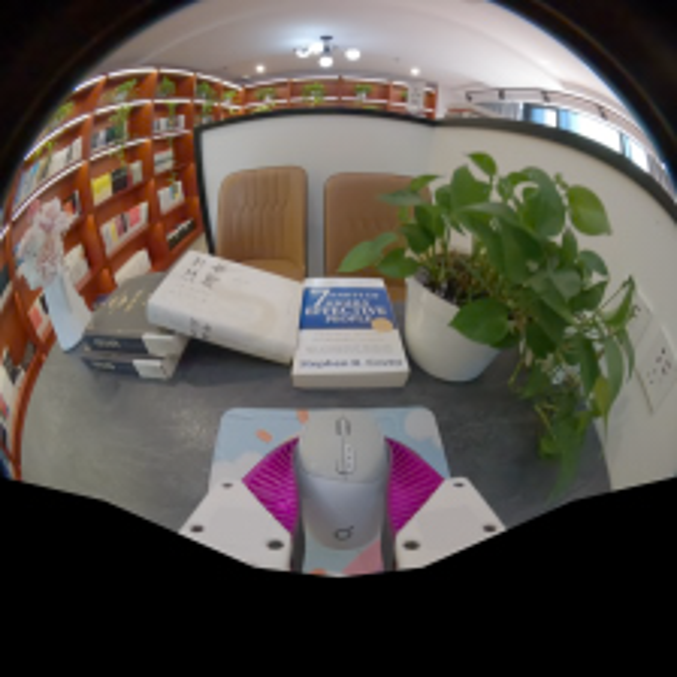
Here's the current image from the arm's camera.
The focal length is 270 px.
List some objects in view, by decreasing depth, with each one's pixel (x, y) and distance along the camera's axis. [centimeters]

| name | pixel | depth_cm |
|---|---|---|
| brown leather chair | [261, 213] | 103.0 |
| brown leather chair | [355, 213] | 80.8 |
| white book | [349, 333] | 35.5 |
| white book | [228, 303] | 33.1 |
| dark gray book | [119, 324] | 30.5 |
| white flower vase | [442, 352] | 29.3 |
| light blue mouse pad | [246, 436] | 27.0 |

